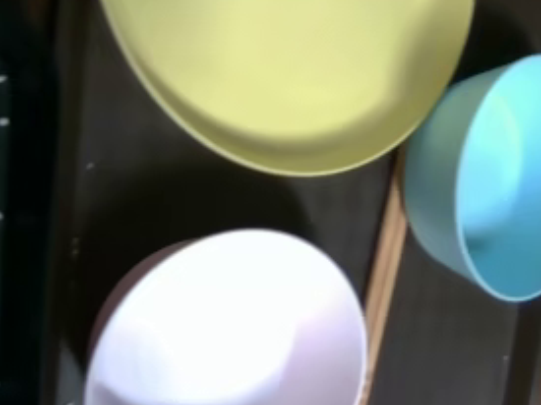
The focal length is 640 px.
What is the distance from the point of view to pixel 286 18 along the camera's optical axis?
28.7 centimetres

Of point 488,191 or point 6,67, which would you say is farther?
point 488,191

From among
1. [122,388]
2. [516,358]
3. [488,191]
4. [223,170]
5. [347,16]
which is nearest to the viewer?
[122,388]

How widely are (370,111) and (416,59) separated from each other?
3.6 cm

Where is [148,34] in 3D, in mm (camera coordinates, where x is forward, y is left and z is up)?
(257, 48, 66)

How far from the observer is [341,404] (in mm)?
276

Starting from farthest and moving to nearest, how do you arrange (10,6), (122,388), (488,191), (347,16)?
(488,191) → (347,16) → (122,388) → (10,6)

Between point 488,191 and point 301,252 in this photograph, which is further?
point 488,191

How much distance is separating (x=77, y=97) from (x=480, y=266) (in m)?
0.218

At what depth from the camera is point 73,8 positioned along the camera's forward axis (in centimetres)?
24.2

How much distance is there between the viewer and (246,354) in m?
0.293

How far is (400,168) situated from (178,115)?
0.127 m

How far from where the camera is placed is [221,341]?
28.6 centimetres

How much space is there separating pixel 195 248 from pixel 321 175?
9.5 centimetres

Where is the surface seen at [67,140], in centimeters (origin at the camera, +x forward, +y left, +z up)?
(24.8, 7.7, 2.3)

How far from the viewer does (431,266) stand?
34.9 cm

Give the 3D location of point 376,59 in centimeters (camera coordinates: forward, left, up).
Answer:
(31.3, -5.2, 6.9)

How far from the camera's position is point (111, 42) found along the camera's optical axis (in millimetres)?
253

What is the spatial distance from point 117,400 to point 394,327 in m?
0.155

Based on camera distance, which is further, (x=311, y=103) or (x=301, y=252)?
(x=311, y=103)

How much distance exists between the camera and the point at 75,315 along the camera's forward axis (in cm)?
25.7

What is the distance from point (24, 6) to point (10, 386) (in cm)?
14.1

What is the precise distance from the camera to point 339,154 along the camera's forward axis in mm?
296
